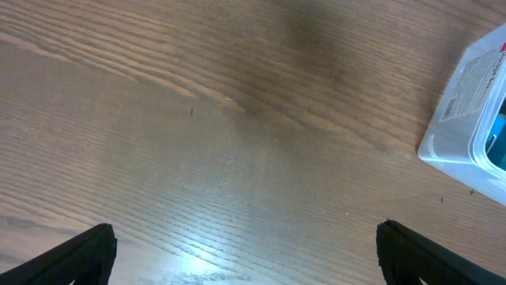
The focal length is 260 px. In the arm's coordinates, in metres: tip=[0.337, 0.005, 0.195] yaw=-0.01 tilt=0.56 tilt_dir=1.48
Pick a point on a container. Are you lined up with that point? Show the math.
Container: pixel (462, 146)
Where the gripper would land: (244, 191)
Error right in the picture ≈ 0.201 m
Error up in the picture ≈ 0.047 m
Picture right, in the arm's axes = (cos(yaw), sin(yaw)) = (cos(-0.01), sin(-0.01)) = (1.000, -0.010)
Picture up, in the arm's axes = (-sin(yaw), cos(yaw)) = (0.010, 1.000)
Move = error right × picture right + error up × picture up = 0.201 × (1.000, -0.010) + 0.047 × (0.010, 1.000) = (0.201, 0.045) m
Goal = tip + move = (0.337, 0.005) + (0.201, 0.045) = (0.538, 0.050) m
Distance to move = √(0.201² + 0.045²) = 0.206 m
Lined up (within 0.02 m)? 0.206 ≥ 0.02, so no
